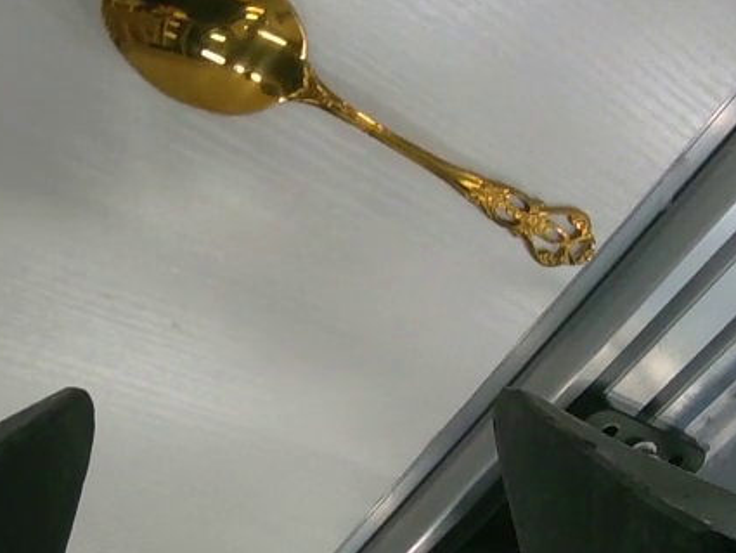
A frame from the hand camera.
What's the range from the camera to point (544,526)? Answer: Around 4.8 inches.
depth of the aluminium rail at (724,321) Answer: I'd estimate 10.2 inches.
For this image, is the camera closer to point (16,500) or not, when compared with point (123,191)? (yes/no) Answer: Yes.
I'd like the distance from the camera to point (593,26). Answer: It's about 7.7 inches away.
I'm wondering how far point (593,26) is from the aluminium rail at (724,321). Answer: 5.0 inches
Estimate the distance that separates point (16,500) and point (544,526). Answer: It's about 3.6 inches.
